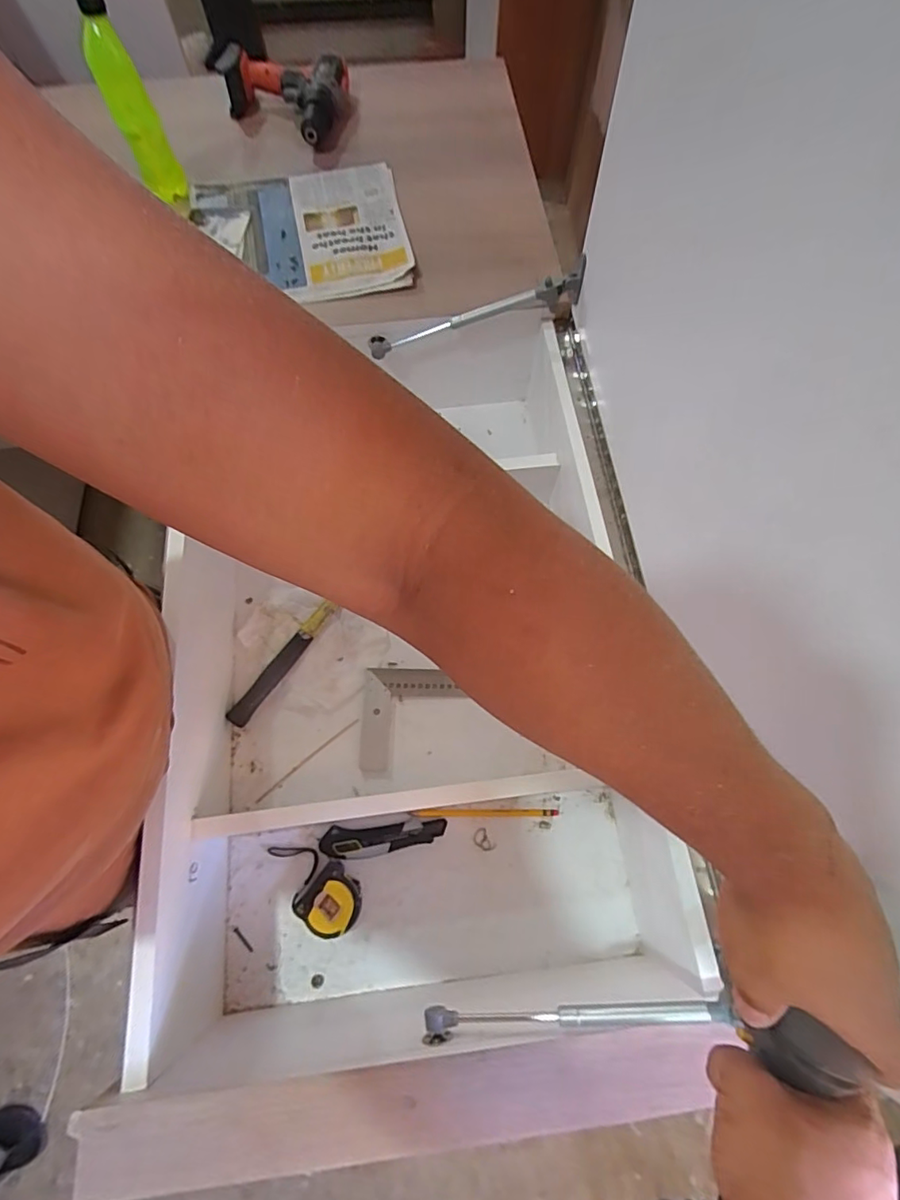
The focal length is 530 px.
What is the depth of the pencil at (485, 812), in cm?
67.0
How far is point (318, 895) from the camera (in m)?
0.614
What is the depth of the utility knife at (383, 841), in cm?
65.0
